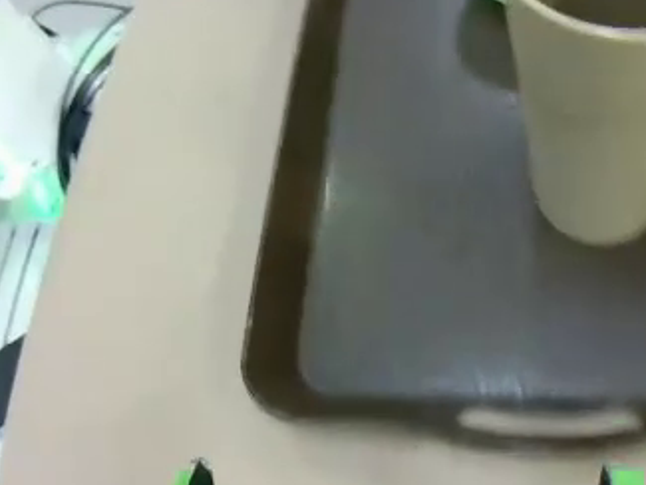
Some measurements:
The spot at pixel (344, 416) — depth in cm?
About 32.6 cm.

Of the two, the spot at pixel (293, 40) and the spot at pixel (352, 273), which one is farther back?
The spot at pixel (293, 40).

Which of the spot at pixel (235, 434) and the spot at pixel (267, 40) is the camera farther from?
The spot at pixel (267, 40).

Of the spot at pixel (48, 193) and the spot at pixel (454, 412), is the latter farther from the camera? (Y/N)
N.

